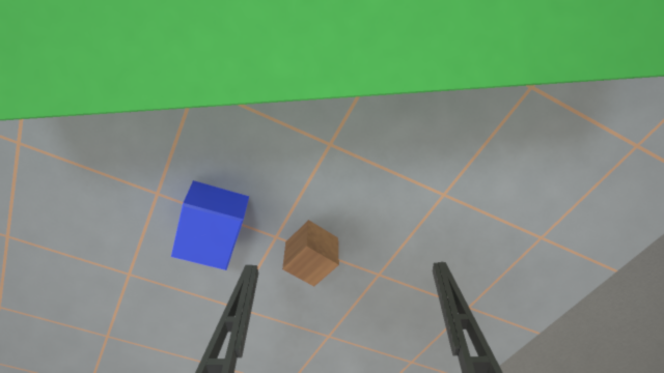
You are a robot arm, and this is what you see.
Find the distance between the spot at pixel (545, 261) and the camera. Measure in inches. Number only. 8.5
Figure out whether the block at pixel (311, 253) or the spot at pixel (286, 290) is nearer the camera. block at pixel (311, 253)
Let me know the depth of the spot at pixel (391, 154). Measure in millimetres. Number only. 180
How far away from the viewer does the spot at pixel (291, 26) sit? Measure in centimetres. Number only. 10.0
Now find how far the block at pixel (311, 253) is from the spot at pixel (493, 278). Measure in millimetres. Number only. 99
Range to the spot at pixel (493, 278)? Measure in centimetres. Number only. 22.3
